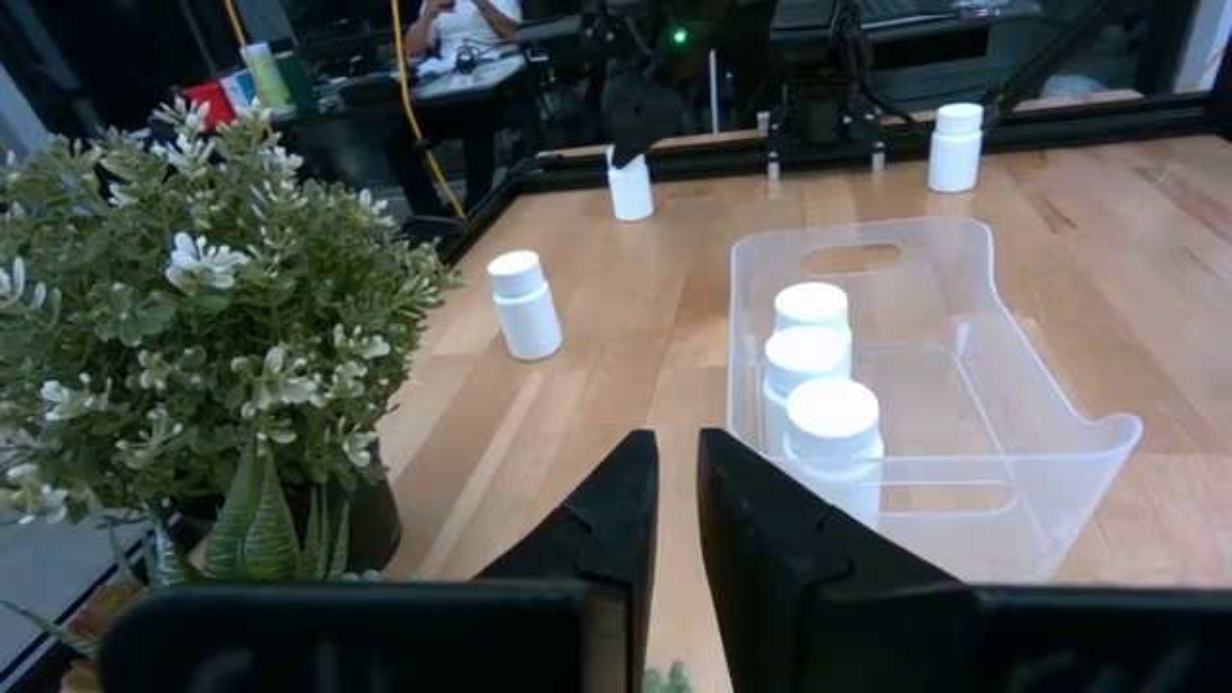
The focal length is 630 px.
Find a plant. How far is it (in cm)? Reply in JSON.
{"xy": [220, 297], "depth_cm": 20.2}
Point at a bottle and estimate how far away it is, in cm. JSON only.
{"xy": [514, 272], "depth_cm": 42.9}
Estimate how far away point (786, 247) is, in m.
0.374
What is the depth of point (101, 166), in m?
0.216
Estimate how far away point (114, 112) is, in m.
3.528
